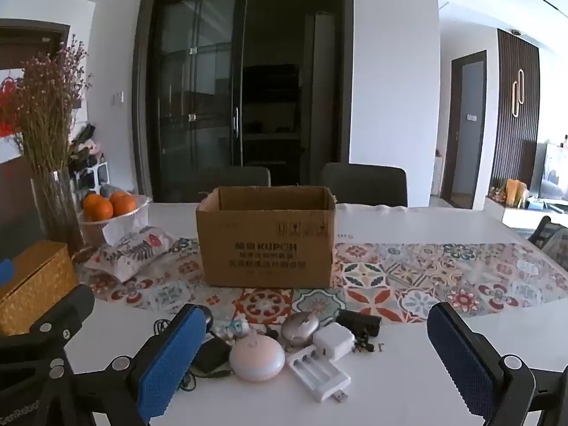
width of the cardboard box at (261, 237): 22.6 centimetres
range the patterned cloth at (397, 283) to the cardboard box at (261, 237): 27.2 centimetres
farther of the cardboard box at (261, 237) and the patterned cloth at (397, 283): The patterned cloth
